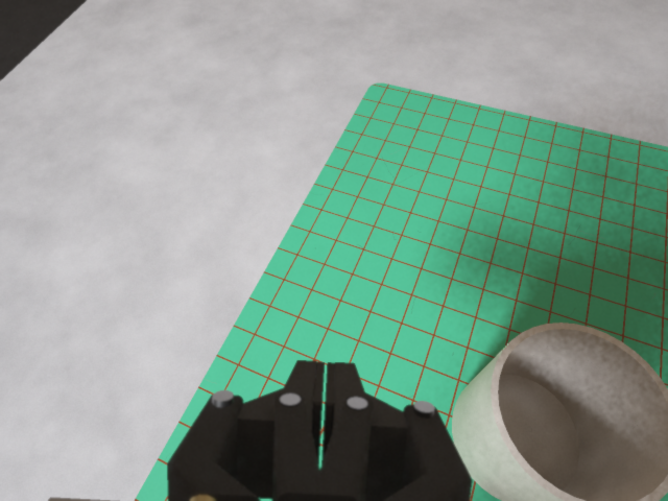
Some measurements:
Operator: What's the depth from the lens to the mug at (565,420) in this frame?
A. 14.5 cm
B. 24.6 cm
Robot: B
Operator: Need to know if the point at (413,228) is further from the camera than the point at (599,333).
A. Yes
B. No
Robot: A
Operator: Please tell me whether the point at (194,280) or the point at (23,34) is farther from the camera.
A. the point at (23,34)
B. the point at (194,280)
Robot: A
